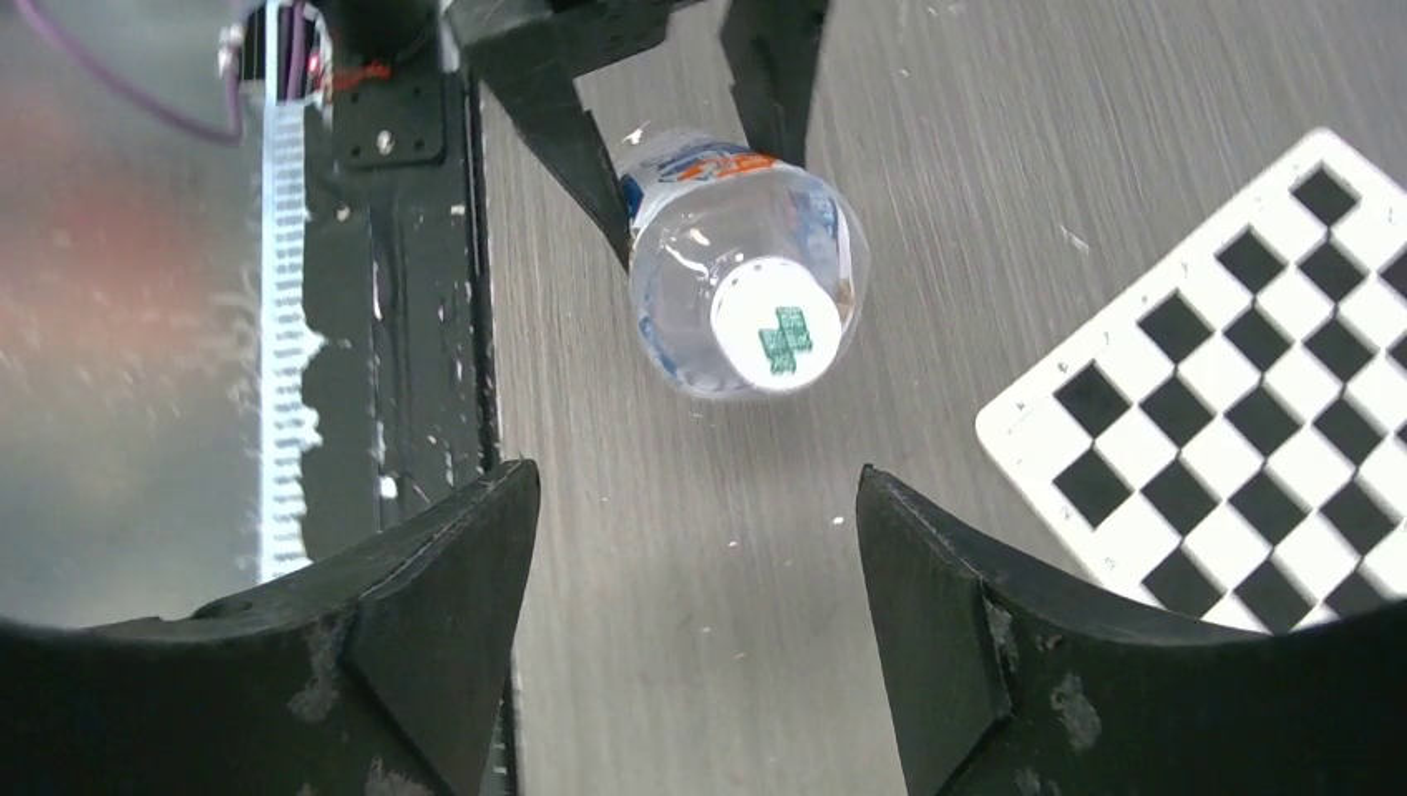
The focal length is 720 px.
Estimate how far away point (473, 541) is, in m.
0.109
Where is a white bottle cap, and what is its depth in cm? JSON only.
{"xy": [778, 327], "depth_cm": 17.7}
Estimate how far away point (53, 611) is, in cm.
39.3
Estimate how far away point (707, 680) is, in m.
0.394
